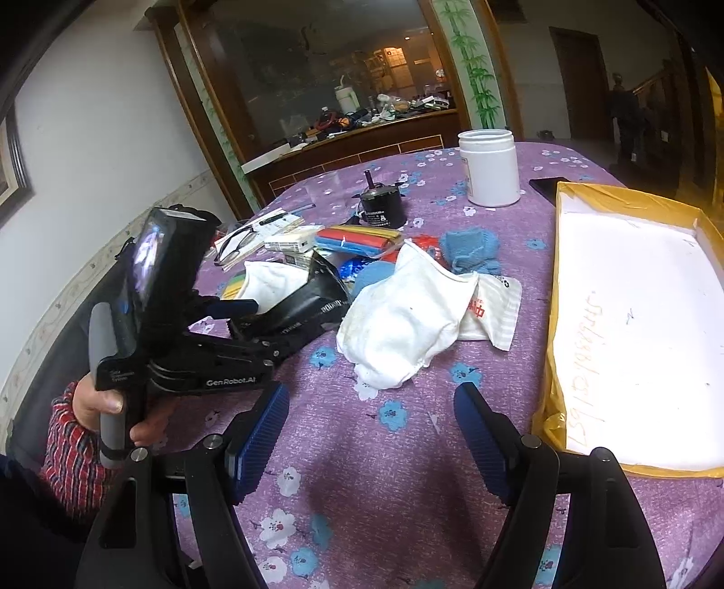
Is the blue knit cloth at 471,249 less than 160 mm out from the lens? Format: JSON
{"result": false}

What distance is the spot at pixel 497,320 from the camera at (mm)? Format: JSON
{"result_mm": 180}

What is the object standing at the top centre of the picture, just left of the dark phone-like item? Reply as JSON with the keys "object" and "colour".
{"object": "jar", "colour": "white"}

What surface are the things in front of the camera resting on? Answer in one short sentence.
They are on a table covered with a purple flowered tablecloth.

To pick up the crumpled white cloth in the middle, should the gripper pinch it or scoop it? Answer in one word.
Pinch

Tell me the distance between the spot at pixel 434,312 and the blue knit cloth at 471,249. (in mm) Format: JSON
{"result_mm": 84}

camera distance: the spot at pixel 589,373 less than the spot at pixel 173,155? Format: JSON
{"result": true}

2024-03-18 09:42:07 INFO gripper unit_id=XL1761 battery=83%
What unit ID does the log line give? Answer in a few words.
The unit ID is XL1761.

